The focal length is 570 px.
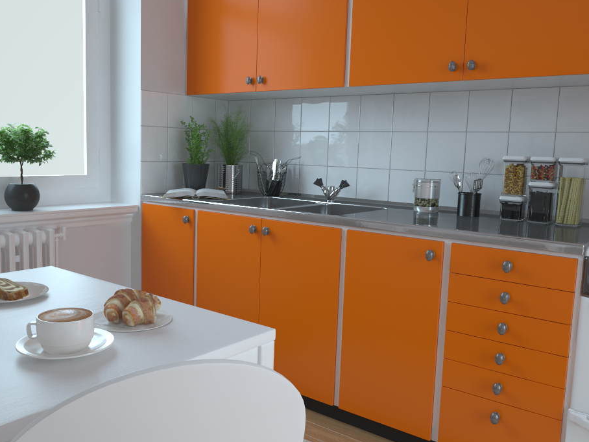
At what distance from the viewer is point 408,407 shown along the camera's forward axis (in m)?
2.20

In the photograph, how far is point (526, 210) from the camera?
254 cm

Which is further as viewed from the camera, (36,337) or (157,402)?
(36,337)

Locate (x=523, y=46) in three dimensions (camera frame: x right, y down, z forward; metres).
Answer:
(0.84, -0.64, 2.15)

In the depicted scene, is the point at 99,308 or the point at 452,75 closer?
the point at 99,308

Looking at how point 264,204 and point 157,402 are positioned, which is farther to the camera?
point 264,204

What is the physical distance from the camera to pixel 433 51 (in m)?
2.35

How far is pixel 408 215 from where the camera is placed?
2.46 meters

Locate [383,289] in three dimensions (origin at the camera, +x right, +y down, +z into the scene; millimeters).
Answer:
(338, 261, 2221)

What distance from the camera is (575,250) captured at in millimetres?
1814

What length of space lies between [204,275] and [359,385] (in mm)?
936

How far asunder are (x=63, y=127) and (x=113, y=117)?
0.31 m

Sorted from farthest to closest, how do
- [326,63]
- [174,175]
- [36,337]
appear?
[174,175]
[326,63]
[36,337]

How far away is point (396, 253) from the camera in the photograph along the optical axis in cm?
218

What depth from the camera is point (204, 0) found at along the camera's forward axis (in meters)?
3.09

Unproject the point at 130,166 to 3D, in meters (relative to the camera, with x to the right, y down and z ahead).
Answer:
(-0.89, -0.30, 3.09)

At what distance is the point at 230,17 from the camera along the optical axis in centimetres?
298

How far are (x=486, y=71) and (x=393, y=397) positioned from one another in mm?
1296

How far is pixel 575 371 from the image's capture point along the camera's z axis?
184 cm

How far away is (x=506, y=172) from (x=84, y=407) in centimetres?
208

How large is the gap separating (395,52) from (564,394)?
1453 mm

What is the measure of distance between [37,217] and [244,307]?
3.44ft

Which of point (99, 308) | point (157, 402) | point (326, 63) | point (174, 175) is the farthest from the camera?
point (174, 175)
